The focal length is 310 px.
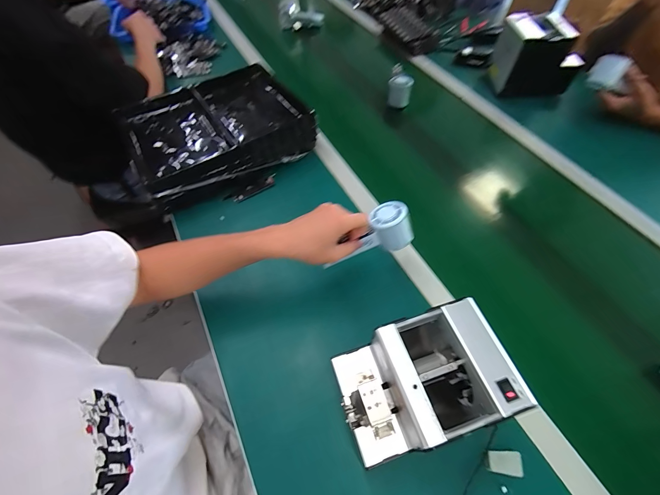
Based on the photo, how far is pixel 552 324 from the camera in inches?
33.21

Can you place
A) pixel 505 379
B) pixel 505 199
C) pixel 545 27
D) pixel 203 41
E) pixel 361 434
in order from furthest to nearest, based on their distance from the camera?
pixel 505 199 > pixel 203 41 > pixel 545 27 > pixel 361 434 > pixel 505 379

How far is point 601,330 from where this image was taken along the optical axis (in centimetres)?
77.0

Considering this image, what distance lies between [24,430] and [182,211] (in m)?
0.482

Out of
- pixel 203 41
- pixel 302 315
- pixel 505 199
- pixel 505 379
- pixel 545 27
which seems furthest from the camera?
pixel 505 199

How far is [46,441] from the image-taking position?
0.205 m

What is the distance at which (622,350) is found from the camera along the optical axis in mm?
717

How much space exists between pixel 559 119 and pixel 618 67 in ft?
0.473

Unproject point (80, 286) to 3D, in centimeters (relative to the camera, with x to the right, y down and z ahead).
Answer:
(-25.6, 4.0, 31.6)

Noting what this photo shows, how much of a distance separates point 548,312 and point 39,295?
105.7 cm

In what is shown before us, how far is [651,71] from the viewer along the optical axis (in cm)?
80.5

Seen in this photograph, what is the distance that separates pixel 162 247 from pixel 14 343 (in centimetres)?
21.5

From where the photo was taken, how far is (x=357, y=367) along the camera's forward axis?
1.277ft

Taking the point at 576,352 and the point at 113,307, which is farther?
the point at 576,352

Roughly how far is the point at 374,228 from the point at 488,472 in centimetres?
34.8

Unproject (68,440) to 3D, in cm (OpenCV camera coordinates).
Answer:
(-18.6, 13.7, 21.9)

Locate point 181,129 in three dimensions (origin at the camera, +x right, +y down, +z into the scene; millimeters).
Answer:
(-335, -267, 692)

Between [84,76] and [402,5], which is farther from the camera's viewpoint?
[402,5]

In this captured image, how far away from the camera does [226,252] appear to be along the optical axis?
42.3 centimetres

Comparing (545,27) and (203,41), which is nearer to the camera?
(545,27)

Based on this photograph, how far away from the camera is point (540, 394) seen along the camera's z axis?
2.657ft

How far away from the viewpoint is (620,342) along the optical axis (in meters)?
0.724

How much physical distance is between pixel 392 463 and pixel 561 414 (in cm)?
63.4
